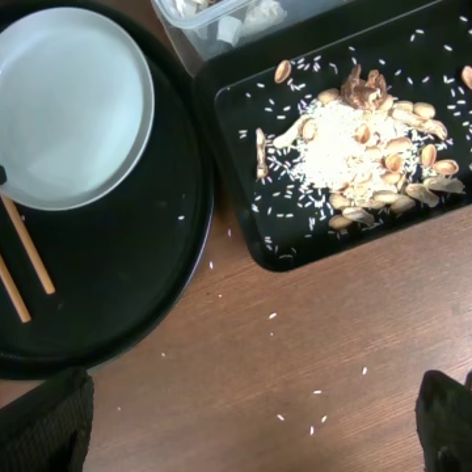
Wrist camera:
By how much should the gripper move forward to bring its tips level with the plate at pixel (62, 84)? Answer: 0.359 metres
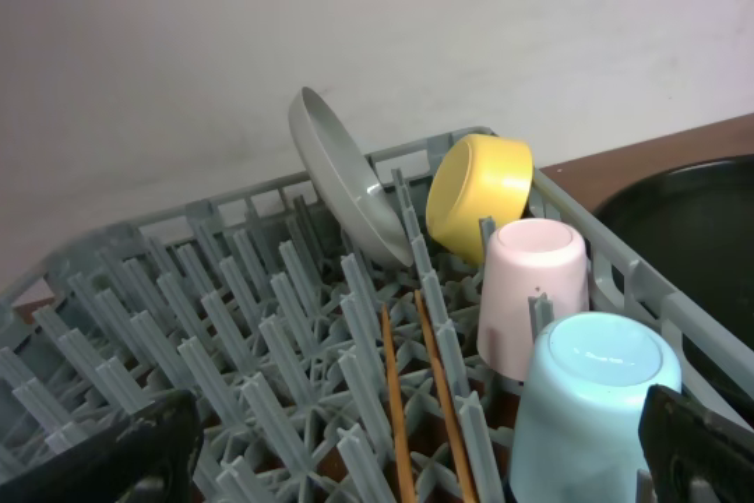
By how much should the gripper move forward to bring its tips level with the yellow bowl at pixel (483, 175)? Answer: 0.275 metres
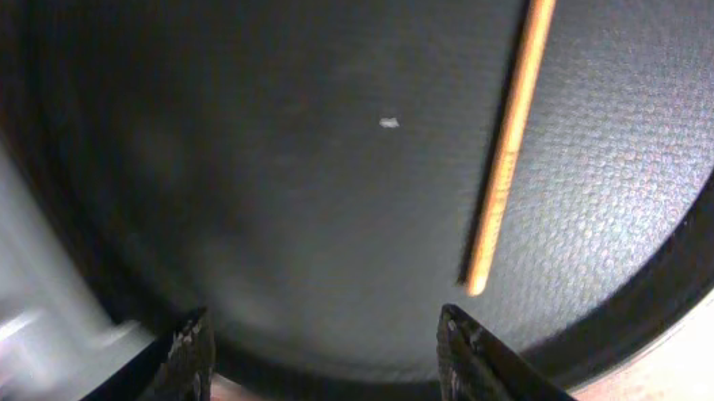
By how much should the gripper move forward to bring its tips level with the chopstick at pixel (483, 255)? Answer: 0.109 metres
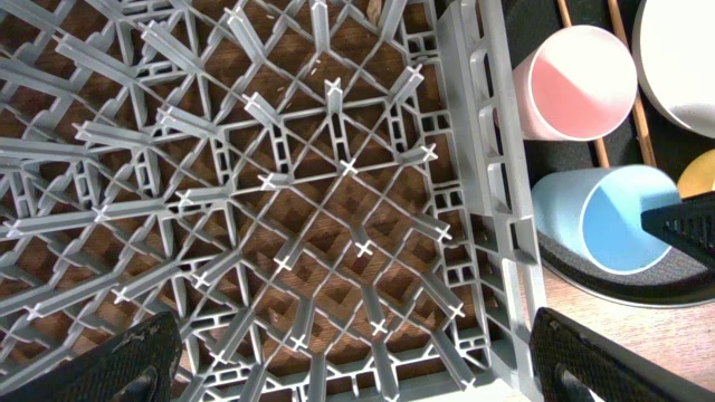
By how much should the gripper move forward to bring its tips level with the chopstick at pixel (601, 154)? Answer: 0.244 metres
